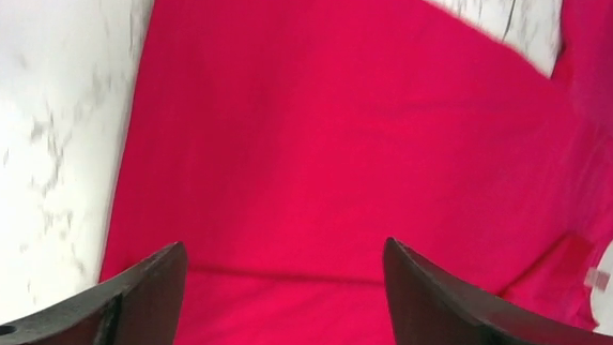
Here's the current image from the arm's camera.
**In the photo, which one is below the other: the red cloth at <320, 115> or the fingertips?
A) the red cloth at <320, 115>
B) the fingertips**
B

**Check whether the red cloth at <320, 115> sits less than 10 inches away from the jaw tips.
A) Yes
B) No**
A

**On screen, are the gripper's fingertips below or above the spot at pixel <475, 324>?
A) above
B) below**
A

